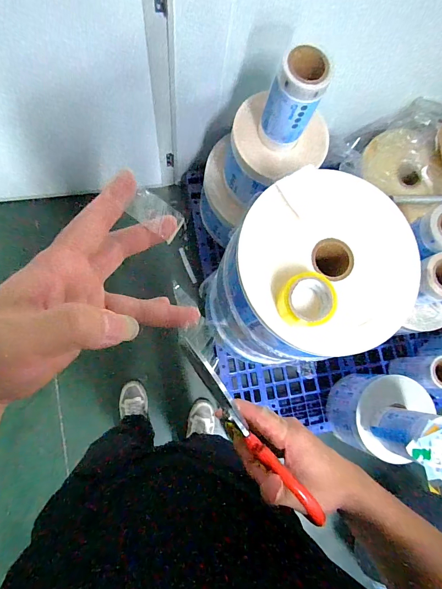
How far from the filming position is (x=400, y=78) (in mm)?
1173

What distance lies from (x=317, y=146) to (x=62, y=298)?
0.951 meters

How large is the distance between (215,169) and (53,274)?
103.2 centimetres

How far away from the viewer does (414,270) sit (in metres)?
0.708

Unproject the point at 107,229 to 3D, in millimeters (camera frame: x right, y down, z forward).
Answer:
(-72, -40, 213)

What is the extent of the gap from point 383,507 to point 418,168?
1.269 meters

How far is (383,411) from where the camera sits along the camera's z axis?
975mm

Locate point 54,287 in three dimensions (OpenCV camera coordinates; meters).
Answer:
(-0.092, -0.003, 0.183)

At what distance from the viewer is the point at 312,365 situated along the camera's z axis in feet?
4.101

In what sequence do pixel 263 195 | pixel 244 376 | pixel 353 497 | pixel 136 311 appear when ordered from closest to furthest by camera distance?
pixel 136 311 → pixel 353 497 → pixel 263 195 → pixel 244 376

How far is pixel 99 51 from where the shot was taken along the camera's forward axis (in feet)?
2.978

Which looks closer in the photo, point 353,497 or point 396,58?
point 353,497

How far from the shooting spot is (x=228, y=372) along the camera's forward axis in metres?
1.220

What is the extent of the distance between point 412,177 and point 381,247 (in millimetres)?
618

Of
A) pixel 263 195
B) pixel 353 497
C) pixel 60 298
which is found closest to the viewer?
pixel 60 298

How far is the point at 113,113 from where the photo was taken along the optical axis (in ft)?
3.574

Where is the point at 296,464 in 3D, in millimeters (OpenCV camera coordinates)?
(67, 151, 281)

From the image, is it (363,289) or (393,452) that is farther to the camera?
(393,452)

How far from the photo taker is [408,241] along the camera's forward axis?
0.715m

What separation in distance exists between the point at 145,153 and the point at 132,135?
8.2 cm

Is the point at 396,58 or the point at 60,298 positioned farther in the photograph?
the point at 396,58

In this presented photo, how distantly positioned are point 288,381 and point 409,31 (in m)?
1.200

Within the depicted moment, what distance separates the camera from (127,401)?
1.222 meters
